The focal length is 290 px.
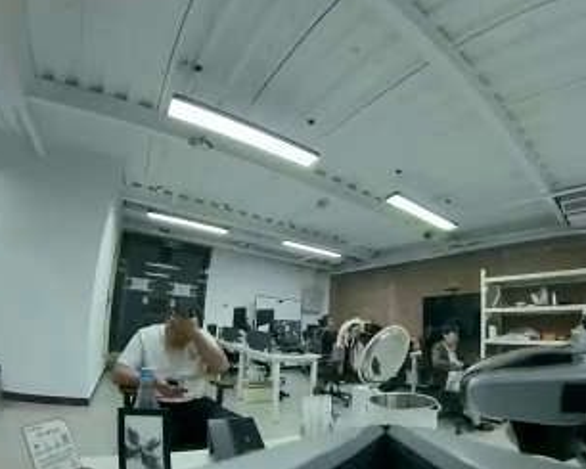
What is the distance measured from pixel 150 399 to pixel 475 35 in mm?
2324

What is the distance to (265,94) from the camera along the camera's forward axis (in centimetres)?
240.6

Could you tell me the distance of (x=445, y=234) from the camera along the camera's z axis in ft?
14.432

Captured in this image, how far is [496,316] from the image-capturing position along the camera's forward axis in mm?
3312

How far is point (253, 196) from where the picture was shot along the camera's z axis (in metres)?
4.382

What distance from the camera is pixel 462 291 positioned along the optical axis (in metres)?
3.960

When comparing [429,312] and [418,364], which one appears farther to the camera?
[429,312]

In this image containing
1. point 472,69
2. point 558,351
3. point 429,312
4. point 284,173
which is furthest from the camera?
point 429,312

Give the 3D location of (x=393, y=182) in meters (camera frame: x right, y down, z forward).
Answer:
(1.186, -0.661, 3.392)

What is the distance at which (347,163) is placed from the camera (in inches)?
125.57

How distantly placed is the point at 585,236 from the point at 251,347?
484.9 cm

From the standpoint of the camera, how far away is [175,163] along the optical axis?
3.711m

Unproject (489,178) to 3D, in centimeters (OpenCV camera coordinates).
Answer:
(219.2, -73.4, 283.6)

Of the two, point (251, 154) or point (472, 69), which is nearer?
point (472, 69)

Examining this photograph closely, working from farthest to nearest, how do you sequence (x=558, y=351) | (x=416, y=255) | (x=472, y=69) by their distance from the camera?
(x=416, y=255) → (x=472, y=69) → (x=558, y=351)

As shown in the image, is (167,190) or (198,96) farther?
(167,190)

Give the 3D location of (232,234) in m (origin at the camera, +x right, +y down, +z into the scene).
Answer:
(-1.030, -0.009, 5.146)

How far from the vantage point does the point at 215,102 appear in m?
2.569

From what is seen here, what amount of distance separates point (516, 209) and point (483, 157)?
133.1 cm

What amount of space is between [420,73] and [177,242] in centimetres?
476.3

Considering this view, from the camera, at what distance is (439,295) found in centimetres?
426.8

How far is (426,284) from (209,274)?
3772 millimetres

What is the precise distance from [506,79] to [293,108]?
169.9cm
